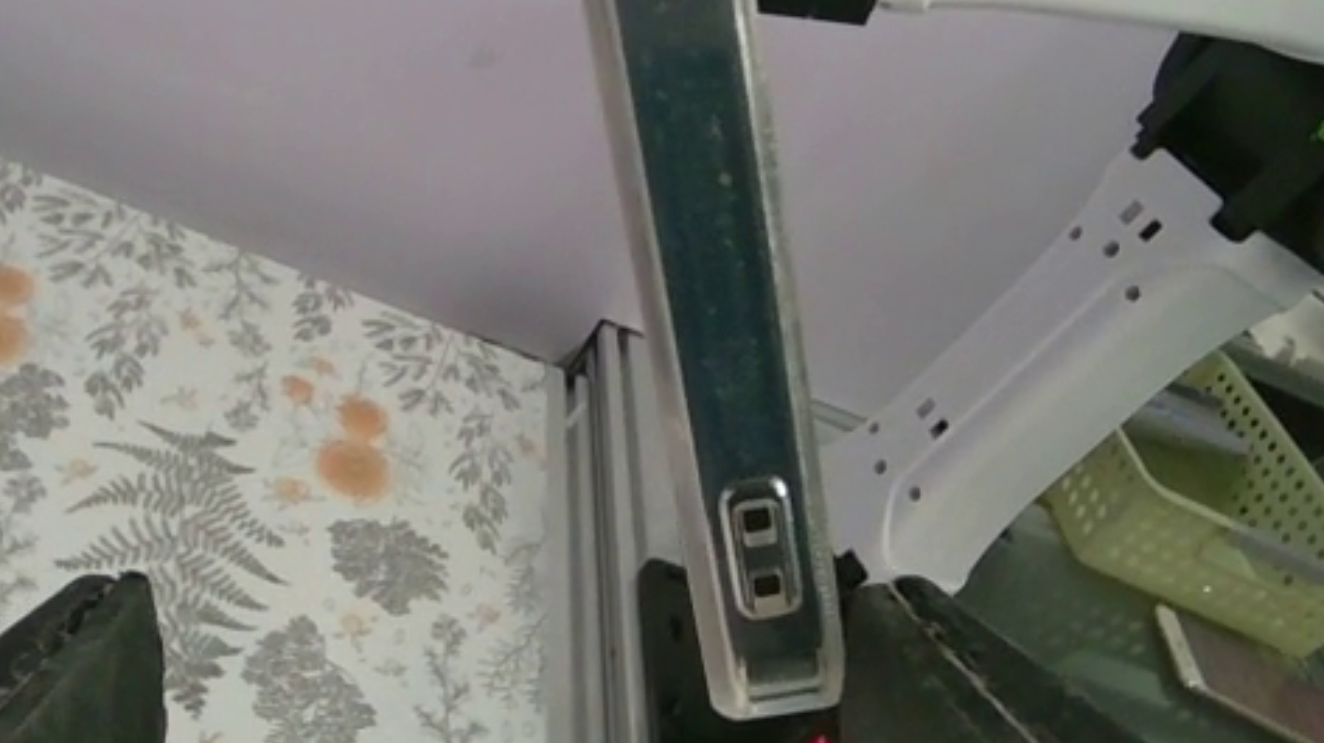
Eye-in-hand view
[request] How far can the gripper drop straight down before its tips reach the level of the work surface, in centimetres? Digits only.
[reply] 36.7
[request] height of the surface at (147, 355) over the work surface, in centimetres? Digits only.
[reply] 0.0
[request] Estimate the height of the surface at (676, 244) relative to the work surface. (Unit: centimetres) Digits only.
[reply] 40.0
